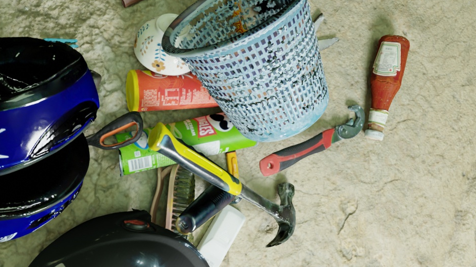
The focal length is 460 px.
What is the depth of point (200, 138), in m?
0.731
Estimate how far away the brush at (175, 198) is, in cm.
76.8
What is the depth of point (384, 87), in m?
0.874
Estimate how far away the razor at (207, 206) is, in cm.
74.8
